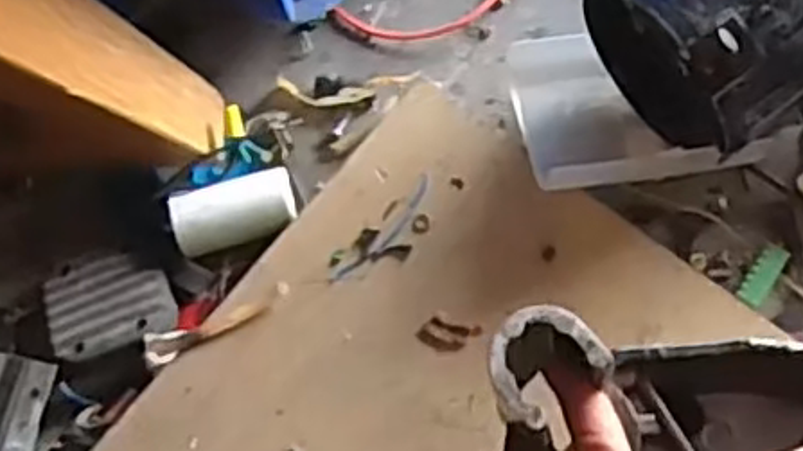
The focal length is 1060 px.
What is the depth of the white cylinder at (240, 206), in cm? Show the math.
Opposite edges: (171, 229), (295, 197)
Physical span ~ 6.3 cm
Span in the image = sqrt((295 - 171)**2 + (229 - 197)**2) = 128 px
Distance = focal length * physical span / span in the image = 1060 * 6.3 / 128 = 52.2 cm
